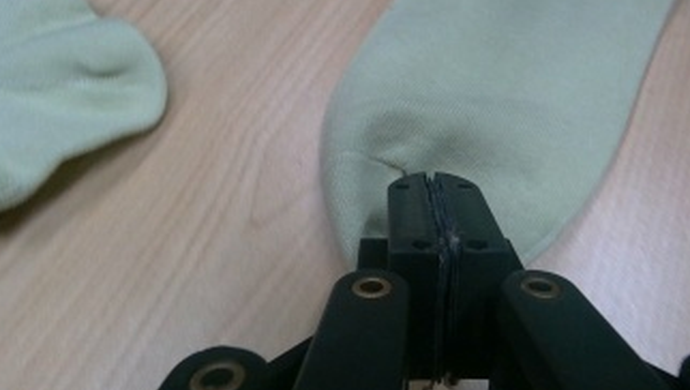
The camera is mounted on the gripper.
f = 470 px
Estimate the true distance between the spot at (635, 202) and the spot at (547, 331).
Options: 4 centimetres | 7 centimetres
7 centimetres

i need the depth for the spot at (48, 138)
Options: 13 centimetres | 7 centimetres
13 centimetres

Does the camera see the spot at (296, 217) from a shorter distance than the spot at (547, 331)?
Options: Yes | No
No

Identify whichever of the spot at (470, 236) and the spot at (292, 1) lies farther from the camera.
Options: the spot at (470, 236) | the spot at (292, 1)
the spot at (292, 1)

quick q: the spot at (457, 67) under 4.8 centimetres from the cam?
Options: Yes | No
No

Let me check the distance from the spot at (292, 1) to the spot at (296, 217).
Options: 8 centimetres | 5 centimetres | 3 centimetres
8 centimetres

